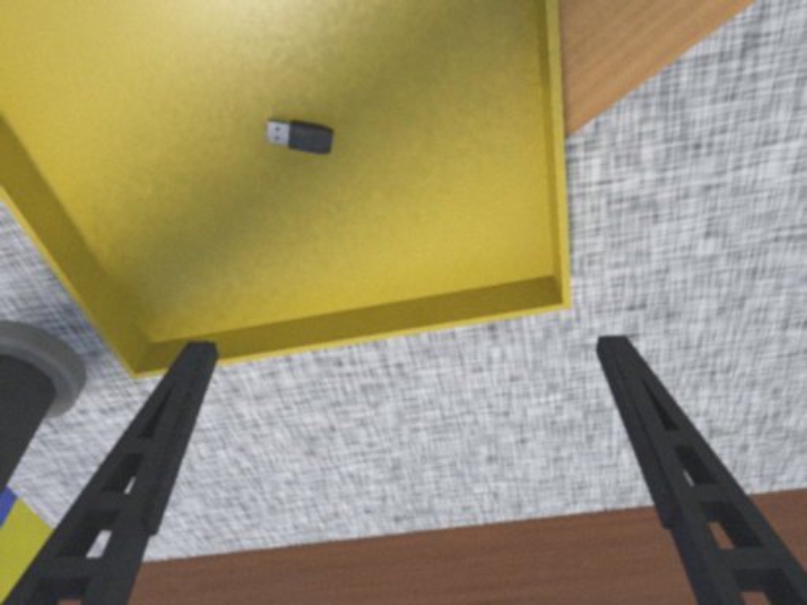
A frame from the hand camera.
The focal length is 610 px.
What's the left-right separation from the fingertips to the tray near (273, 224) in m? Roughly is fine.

left: 0.08

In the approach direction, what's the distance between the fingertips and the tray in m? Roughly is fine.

0.23

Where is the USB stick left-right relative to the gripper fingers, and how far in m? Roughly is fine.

left: 0.06

